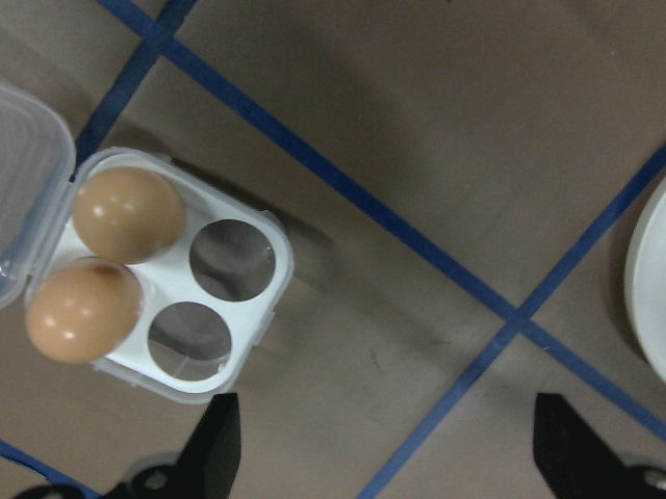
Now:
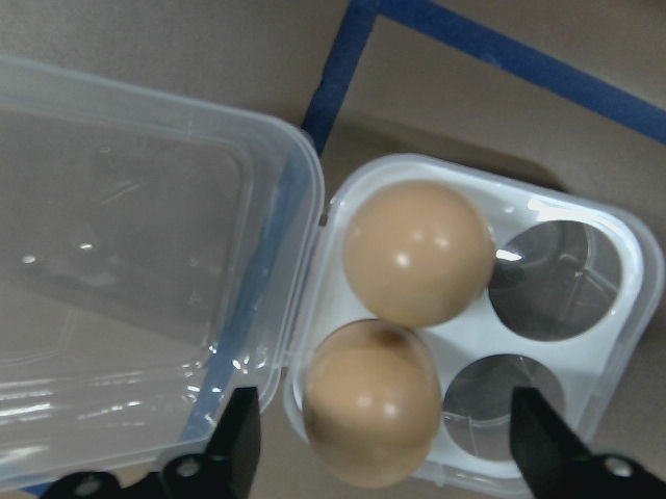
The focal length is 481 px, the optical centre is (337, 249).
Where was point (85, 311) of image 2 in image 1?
out of view
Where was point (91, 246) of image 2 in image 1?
out of view
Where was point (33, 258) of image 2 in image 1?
out of view
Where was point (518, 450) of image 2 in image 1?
on the gripper
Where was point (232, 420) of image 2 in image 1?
on the gripper
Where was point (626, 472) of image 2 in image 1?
on the gripper
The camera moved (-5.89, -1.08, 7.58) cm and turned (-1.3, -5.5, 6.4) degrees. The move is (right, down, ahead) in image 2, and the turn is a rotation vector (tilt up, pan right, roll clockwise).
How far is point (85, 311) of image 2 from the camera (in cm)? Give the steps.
Match in image 1: out of view, so can't triangulate
Estimated depth ~ 18.2 cm
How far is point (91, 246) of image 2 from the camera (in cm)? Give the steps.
Match in image 1: out of view, so can't triangulate
Estimated depth ~ 17.6 cm
